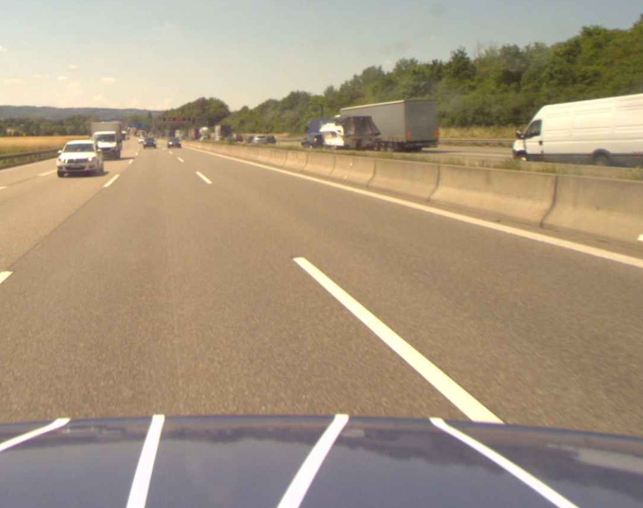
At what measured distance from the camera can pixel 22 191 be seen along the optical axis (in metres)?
16.4

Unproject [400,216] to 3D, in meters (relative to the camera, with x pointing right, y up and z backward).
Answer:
(1.36, 0.79, -11.57)

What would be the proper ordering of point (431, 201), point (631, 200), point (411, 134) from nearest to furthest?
point (631, 200) → point (431, 201) → point (411, 134)

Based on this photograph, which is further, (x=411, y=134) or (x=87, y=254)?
(x=411, y=134)

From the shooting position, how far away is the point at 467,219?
11414 millimetres

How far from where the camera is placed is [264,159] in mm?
30650

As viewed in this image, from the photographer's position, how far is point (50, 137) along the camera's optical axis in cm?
6629

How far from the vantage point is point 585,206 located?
9066mm

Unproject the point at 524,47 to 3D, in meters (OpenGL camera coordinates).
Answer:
(22.58, 24.42, -69.50)

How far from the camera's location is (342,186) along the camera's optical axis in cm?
1743

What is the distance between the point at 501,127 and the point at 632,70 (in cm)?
1625

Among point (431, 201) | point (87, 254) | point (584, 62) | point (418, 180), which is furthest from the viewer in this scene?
point (584, 62)

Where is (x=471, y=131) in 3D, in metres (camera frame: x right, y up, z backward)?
(14.87, 13.40, -63.41)

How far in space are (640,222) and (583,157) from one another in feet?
49.4

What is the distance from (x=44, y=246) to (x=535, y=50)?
73991 mm

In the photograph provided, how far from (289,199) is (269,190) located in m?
2.51

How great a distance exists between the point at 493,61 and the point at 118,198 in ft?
252

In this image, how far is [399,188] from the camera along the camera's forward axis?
14.6m

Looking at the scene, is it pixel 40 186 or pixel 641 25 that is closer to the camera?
pixel 40 186

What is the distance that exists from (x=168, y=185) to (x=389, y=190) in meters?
7.50

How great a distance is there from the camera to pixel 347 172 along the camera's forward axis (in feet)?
59.6

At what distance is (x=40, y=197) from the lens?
48.2 ft

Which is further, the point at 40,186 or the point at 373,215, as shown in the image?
the point at 40,186
